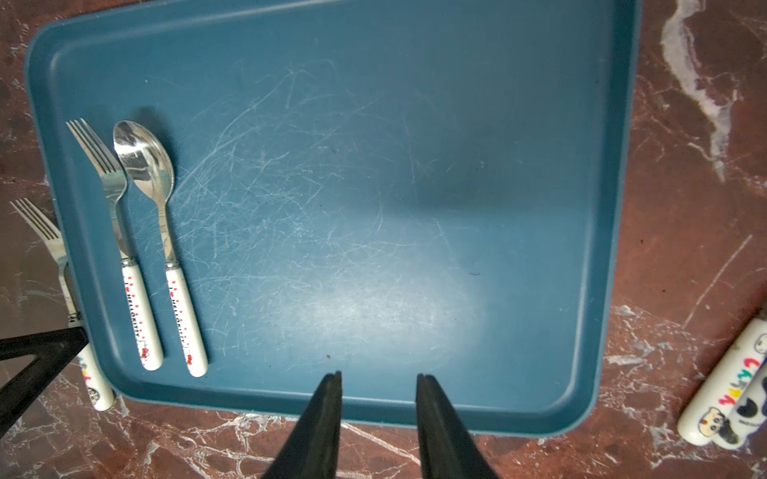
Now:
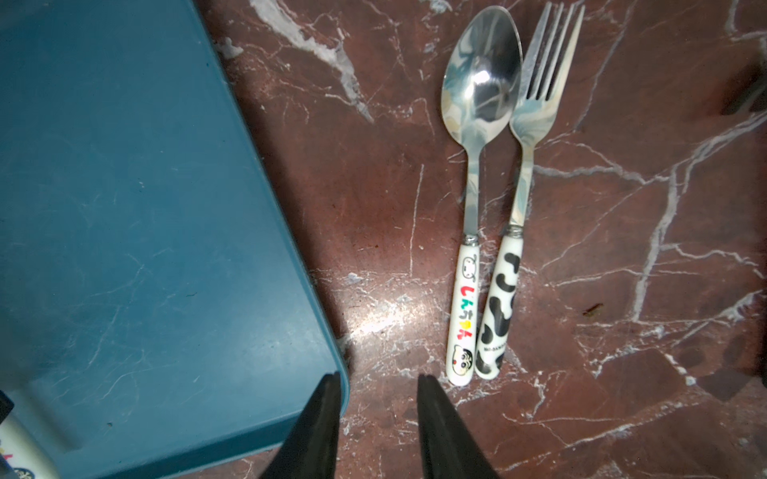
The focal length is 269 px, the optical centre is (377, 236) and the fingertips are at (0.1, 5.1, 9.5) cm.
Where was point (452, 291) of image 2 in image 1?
[721, 356]
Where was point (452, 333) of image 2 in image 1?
[709, 394]
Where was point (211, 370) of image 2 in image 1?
[454, 344]
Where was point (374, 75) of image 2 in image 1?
[747, 141]
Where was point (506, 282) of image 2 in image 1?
out of view
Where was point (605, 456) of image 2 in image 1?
out of view
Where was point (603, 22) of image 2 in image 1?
out of view
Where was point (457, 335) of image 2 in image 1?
[718, 399]
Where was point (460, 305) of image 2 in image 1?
[736, 374]
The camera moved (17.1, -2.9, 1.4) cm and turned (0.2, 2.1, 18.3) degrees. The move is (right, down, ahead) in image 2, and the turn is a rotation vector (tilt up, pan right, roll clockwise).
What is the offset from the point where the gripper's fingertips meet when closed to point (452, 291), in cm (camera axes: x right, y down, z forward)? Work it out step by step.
Match in image 1: (721, 356)
Lens distortion: small
With the camera's turn undone = (721, 356) rotated by (-0.2, -2.1, -18.3) degrees = (716, 244)
Parallax in x = 716 - 452 = 264 px
Pixels from centre = 716 - 377 = 339 px
Depth = (focal length * move right - pixels from centre * move ahead) / parallax = (269 * 17.1 - 339 * 1.4) / 264 = (4599.9 - 474.6) / 264 = 4125.3 / 264 = 15.6 cm
Right of the camera: about 4.4 cm
Down from the camera: about 3.0 cm
From the fingertips = (right, down, depth) - fingertips = (4.4, 3.0, 15.6) - (0.1, 5.1, 9.5) = (4.3, -2.1, 6.1) cm
Between the fingers? no
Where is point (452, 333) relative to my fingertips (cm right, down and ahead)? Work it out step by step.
Match in image 1: (709, 394)
Lens distortion: small
With the camera's turn undone = (709, 394) rotated by (-0.2, -2.1, -18.3) degrees = (716, 282)
Parallax in x = 716 - 452 = 264 px
Pixels from centre = 716 - 377 = 339 px
Depth = (focal length * move right - pixels from centre * move ahead) / parallax = (269 * 17.1 - 339 * 1.4) / 264 = (4599.9 - 474.6) / 264 = 4125.3 / 264 = 15.6 cm
Right of the camera: about 4.4 cm
Down from the camera: about 5.2 cm
From the fingertips = (right, down, depth) - fingertips = (4.4, 5.2, 15.6) - (0.1, 5.1, 9.5) = (4.3, 0.1, 6.1) cm
Between the fingers? no
